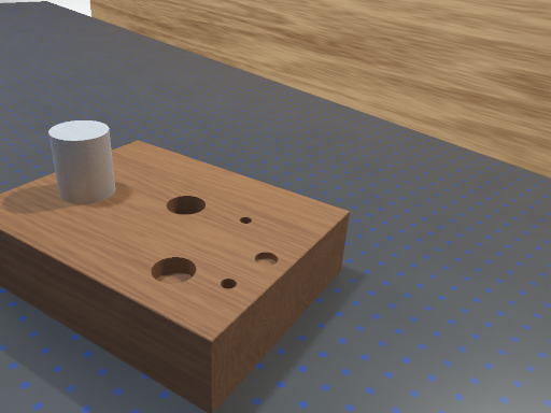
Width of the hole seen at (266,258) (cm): 1.3
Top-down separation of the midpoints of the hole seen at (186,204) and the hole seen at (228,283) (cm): 8.6
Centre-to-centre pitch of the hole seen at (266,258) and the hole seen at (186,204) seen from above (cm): 7.7
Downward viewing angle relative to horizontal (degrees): 29
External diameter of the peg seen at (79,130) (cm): 3.5
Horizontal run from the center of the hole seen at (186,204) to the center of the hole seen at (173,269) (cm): 7.0
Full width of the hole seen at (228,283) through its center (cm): 0.8
